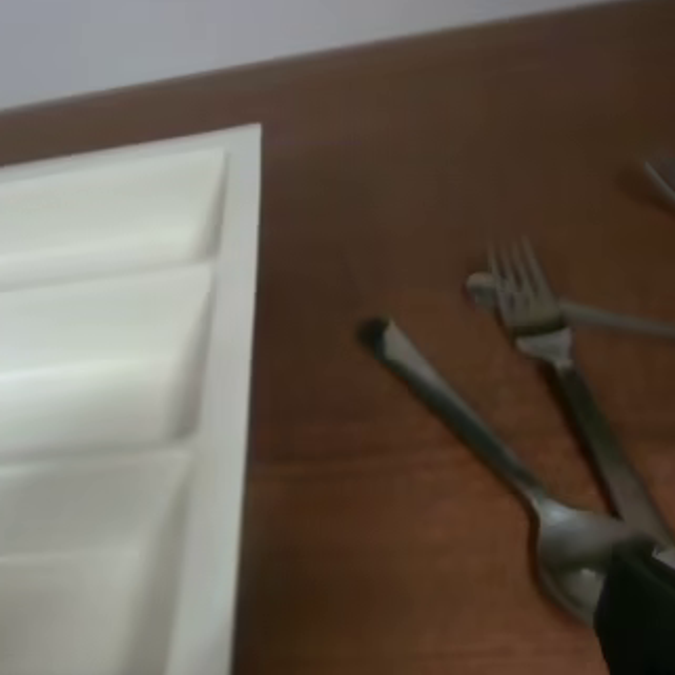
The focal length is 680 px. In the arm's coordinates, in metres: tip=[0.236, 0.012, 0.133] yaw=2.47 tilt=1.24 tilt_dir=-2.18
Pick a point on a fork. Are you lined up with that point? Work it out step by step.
Fork: pixel (522, 295)
Going straight down, the gripper lands: below the picture
Gap right in the picture ≈ 0.097 m
Gap up in the picture ≈ 0.206 m
Picture right, in the arm's axes = (cos(yaw), sin(yaw)) = (cos(2.47), sin(2.47)) = (-0.783, 0.622)
Picture up, in the arm's axes = (-sin(yaw), cos(yaw)) = (-0.622, -0.783)
Move = gap right × picture right + gap up × picture up = 0.097 × (-0.783, 0.622) + 0.206 × (-0.622, -0.783) = (-0.204, -0.101) m
Goal = tip + move = (0.236, 0.012) + (-0.204, -0.101) = (0.032, -0.089) m
Length of the move = √((-0.204)² + (-0.101)²) = 0.228 m
Lined up (within 0.02 m)? 0.228 ≥ 0.02, so no
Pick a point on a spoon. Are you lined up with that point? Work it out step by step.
Spoon: pixel (579, 535)
Going straight down, the gripper lands: below the picture
Gap right in the picture ≈ 0.085 m
Gap up in the picture ≈ 0.081 m
Picture right, in the arm's axes = (cos(yaw), sin(yaw)) = (cos(2.47), sin(2.47)) = (-0.783, 0.622)
Picture up, in the arm's axes = (-sin(yaw), cos(yaw)) = (-0.622, -0.783)
Move = gap right × picture right + gap up × picture up = 0.085 × (-0.783, 0.622) + 0.081 × (-0.622, -0.783) = (-0.117, -0.011) m
Goal = tip + move = (0.236, 0.012) + (-0.117, -0.011) = (0.119, 0.001) m
Length of the move = √((-0.117)² + (-0.011)²) = 0.118 m
Lined up (within 0.02 m)? 0.118 ≥ 0.02, so no
